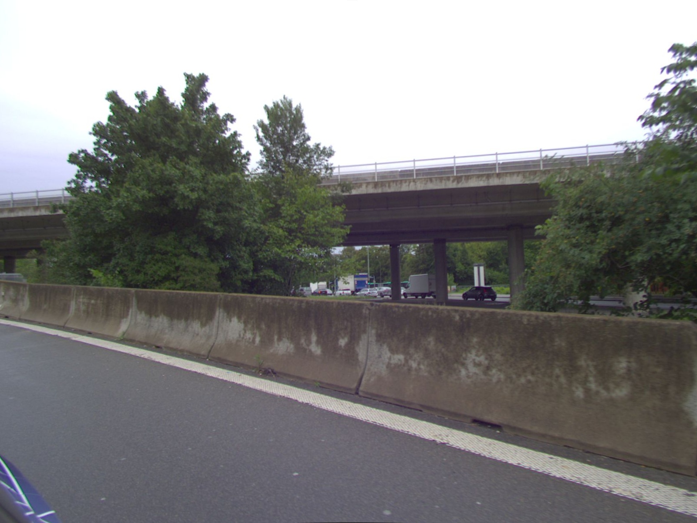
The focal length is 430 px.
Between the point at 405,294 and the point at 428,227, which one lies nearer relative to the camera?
the point at 428,227

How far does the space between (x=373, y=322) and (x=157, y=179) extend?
20445 millimetres

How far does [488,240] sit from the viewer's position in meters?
42.0

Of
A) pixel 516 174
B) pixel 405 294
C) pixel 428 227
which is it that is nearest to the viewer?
pixel 516 174

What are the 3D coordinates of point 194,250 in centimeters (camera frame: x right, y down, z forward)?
(-424, -30, 1206)

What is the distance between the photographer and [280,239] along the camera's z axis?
15.4 meters

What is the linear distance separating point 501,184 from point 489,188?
2.20 feet

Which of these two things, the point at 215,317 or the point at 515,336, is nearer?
the point at 215,317

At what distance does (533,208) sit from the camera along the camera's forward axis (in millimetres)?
26614

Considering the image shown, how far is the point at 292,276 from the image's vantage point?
1619cm

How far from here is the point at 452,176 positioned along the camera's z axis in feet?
85.5

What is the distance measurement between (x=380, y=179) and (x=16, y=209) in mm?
28882

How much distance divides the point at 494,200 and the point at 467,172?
365 cm

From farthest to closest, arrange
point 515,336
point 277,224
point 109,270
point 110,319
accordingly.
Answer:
1. point 515,336
2. point 277,224
3. point 109,270
4. point 110,319

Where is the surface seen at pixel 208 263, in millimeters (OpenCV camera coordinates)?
(-3921, 38, 12253)

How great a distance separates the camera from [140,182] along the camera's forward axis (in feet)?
39.1

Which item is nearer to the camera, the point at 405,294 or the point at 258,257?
the point at 258,257

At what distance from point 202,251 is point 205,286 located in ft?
3.55

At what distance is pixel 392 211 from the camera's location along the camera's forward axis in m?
27.5

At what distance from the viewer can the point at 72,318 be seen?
10.4m

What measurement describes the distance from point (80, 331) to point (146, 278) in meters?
2.38

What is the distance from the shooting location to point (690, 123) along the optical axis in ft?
13.1

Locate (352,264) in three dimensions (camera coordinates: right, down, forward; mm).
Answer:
(189, 116, 20170)
